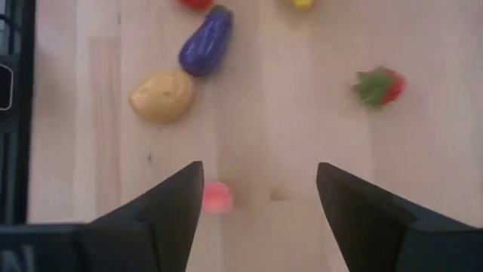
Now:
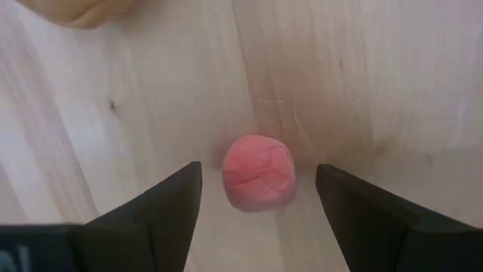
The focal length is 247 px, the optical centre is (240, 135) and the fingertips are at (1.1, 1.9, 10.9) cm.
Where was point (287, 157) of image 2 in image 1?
[229, 192]
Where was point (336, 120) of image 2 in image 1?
[256, 176]
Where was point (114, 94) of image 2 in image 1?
[152, 153]
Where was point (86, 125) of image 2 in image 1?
[133, 165]
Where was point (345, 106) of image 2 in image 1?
[259, 171]
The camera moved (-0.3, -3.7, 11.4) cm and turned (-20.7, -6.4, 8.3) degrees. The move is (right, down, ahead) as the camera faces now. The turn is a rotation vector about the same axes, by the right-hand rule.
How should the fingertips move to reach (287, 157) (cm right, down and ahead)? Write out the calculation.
In image 1: (229, 192)
Lens distortion: small
With the camera's turn undone = (229, 192) rotated by (20.7, 6.4, -8.3) degrees = (259, 101)
Shift in y = 101 - 157 = -56 px
Pixels from centre = 101 - 135 = -34 px
Depth = (focal length * move down - pixels from centre * move ahead) / shift = (247 * (-3.7) - (-34) * 11.4) / (-56) = (-913.9 - (-387.6)) / (-56) = -526.3 / (-56) = 9.4 cm
Right of the camera = (x - centre x) * depth / focal length = (287 - 240) * 9.4 / 247 = 1.8 cm
Down from the camera = (y - centre y) * depth / focal length = (157 - 135) * 9.4 / 247 = 0.8 cm
From the fingertips = (right, down, depth) - fingertips = (1.8, 0.8, 9.4) - (1.1, 1.9, 10.9) = (0.7, -1.1, -1.5) cm
Between the fingers? maybe
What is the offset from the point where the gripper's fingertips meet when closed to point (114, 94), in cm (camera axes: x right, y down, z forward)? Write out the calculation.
In image 1: (152, 153)
Lens distortion: small
With the camera's turn undone = (152, 153) rotated by (20.7, 6.4, -8.3) degrees = (177, 74)
Shift in x = 177 - 114 = 63 px
Pixels from centre = 177 - 240 = -63 px
Depth = (focal length * move right - pixels from centre * move ahead) / shift = (247 * (-0.3) - (-63) * 11.4) / 63 = (-74.1 - (-718.2)) / 63 = 644.1 / 63 = 10.2 cm
Right of the camera = (x - centre x) * depth / focal length = (114 - 240) * 10.2 / 247 = -5.2 cm
Down from the camera = (y - centre y) * depth / focal length = (94 - 135) * 10.2 / 247 = -1.7 cm
From the fingertips = (right, down, depth) - fingertips = (-5.2, -1.7, 10.2) - (1.1, 1.9, 10.9) = (-6.3, -3.6, -0.7) cm
Between the fingers? no
